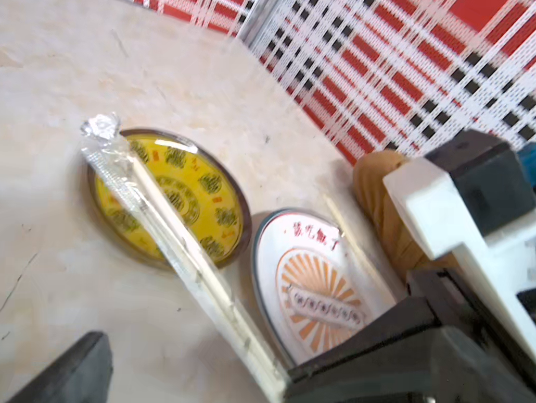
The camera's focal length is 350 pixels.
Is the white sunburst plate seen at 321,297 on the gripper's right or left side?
right
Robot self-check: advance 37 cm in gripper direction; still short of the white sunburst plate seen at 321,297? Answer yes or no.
no
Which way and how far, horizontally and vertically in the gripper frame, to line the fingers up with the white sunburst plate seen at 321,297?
right by 5.1 cm, then down by 18.6 cm
